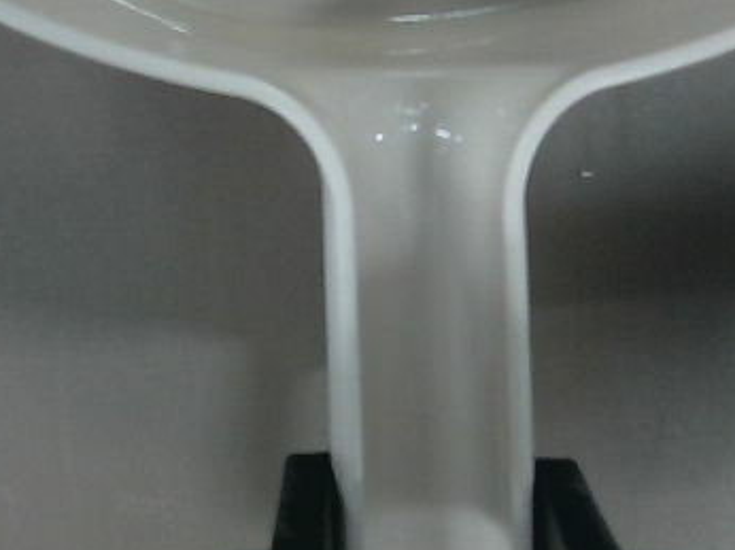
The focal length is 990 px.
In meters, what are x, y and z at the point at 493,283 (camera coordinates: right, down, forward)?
(0.020, 0.001, 0.161)

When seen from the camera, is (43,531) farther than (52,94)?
Yes

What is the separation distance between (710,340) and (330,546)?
0.129 m

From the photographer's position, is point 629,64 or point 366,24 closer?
point 629,64

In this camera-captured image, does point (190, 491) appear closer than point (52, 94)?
No

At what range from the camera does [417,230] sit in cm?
16.1

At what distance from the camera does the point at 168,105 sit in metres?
0.210

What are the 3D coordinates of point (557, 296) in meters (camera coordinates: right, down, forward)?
(0.043, 0.005, 0.224)

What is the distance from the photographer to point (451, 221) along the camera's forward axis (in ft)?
0.528

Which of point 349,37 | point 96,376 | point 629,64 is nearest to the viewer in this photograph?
point 629,64

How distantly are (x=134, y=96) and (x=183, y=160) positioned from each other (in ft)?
0.055

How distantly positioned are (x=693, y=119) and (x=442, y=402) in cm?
9.8

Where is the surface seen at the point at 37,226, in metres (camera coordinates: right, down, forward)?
(-0.071, -0.011, 0.214)

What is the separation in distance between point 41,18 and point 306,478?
0.257ft

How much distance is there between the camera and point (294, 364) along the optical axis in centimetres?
22.5

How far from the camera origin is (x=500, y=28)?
0.203 meters

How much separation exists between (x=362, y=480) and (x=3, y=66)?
0.117m

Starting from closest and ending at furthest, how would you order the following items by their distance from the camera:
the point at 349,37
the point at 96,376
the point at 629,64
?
the point at 629,64 → the point at 349,37 → the point at 96,376

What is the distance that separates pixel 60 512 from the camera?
9.05 inches

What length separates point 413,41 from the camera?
0.201 meters

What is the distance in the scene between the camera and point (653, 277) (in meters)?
0.225

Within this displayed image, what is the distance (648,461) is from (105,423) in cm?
12.7

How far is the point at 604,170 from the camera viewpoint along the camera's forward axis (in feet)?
0.717
